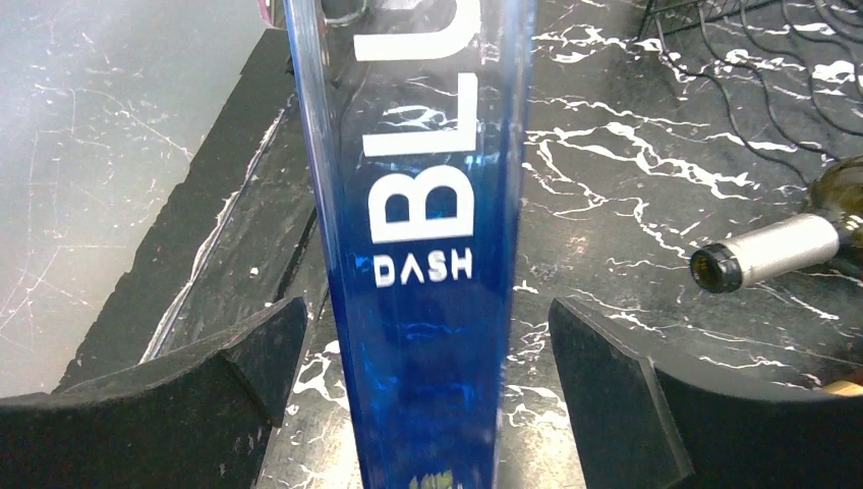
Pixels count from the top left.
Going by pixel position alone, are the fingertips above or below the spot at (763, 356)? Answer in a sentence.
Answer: The fingertips appear above the spot at (763, 356) in the photo.
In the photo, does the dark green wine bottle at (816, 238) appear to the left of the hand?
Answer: No
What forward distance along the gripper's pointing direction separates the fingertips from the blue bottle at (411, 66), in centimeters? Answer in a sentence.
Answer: The gripper's remaining advance to be level with the blue bottle at (411, 66) is 1.4 centimeters.
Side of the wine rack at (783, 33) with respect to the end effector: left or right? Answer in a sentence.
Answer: To grasp the wine rack at (783, 33), the jaws have to slide right.
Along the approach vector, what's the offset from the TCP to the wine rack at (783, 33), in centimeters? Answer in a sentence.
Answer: In the pointing direction, the distance still to close between the jaws and the wine rack at (783, 33) is 31.2 centimeters.
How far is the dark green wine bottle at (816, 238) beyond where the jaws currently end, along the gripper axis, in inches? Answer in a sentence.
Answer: Along the gripper's pointing direction, the dark green wine bottle at (816, 238) lies ahead of the fingertips by 2.9 inches.
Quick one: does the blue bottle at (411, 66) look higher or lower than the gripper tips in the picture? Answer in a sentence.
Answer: The blue bottle at (411, 66) is higher in the picture.
